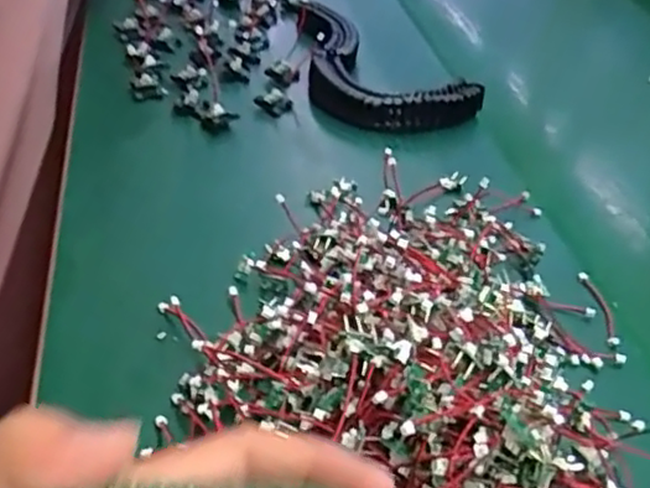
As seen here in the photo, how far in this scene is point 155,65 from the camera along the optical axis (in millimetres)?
585

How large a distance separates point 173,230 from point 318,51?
7.90 inches

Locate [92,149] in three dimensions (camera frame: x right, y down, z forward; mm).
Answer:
(-169, -69, 542)

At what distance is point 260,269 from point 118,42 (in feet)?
1.050

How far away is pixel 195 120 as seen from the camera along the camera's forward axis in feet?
1.747

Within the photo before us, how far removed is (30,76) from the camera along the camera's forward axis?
59.5 centimetres

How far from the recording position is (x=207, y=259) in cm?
48.7

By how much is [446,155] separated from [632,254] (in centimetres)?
62.7

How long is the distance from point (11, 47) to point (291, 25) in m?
0.236

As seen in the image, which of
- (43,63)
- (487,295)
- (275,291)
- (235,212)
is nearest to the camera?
(487,295)

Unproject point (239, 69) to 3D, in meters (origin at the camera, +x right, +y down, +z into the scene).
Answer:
(-0.068, -0.138, 0.597)

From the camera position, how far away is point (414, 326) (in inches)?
12.33

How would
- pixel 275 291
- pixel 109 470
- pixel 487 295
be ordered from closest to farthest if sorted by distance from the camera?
pixel 109 470, pixel 487 295, pixel 275 291

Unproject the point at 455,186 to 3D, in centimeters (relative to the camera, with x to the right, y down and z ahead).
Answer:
(8.6, -3.8, 48.9)

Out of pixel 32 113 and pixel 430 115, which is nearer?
pixel 430 115

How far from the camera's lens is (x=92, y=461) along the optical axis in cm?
16.5

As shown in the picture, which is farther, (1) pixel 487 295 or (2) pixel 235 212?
(2) pixel 235 212

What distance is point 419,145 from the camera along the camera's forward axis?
1.744 feet

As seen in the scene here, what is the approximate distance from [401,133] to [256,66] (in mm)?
144

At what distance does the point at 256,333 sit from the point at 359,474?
0.524 ft

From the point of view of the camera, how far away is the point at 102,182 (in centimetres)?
52.8

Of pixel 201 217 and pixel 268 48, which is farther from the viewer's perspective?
pixel 268 48

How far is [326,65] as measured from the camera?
58.0 cm
